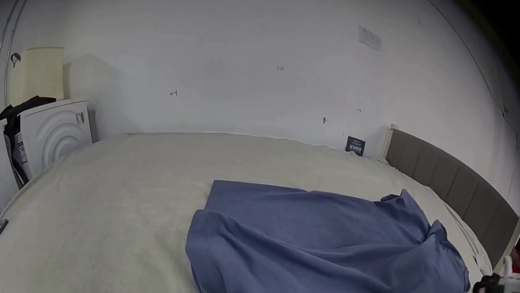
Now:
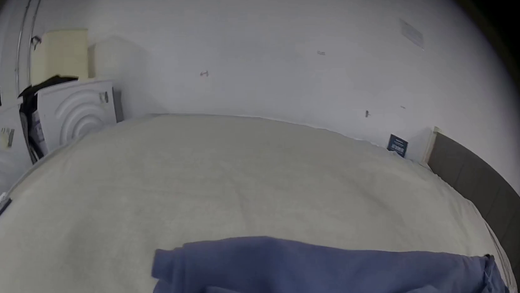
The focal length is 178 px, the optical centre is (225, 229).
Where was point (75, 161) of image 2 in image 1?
[69, 184]
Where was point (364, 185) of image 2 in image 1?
[313, 189]
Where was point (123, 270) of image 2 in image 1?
[154, 261]
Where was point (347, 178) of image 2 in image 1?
[299, 185]
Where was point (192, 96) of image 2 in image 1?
[163, 115]
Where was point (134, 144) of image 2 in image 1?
[122, 167]
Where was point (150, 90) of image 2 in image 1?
[124, 109]
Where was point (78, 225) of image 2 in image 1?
[102, 237]
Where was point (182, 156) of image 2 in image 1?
[170, 178]
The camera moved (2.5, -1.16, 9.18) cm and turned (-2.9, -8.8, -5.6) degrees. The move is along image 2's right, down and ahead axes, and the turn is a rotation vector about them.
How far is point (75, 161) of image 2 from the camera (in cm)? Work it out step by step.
Same point in image 1: (69, 184)
Lens distortion: too large to triangulate
Depth ≈ 34.2 cm
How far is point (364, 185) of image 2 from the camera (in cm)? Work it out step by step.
Same point in image 1: (313, 189)
Lens distortion: too large to triangulate
Depth ≈ 24.8 cm
